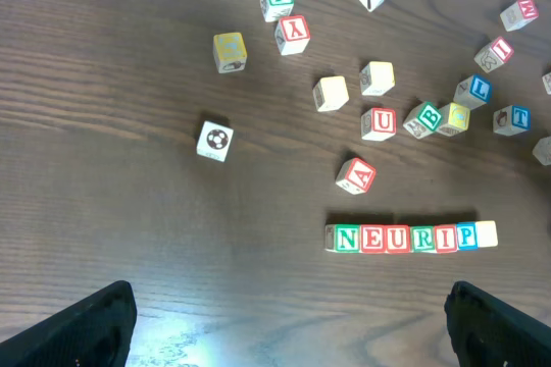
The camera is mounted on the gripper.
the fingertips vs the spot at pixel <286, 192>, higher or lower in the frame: lower
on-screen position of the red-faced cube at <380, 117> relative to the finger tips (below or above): above
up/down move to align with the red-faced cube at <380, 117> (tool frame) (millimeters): down 29
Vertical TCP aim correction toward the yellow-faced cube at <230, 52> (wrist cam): up
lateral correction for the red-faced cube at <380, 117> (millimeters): right 108
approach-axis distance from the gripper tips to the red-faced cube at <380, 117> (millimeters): 313
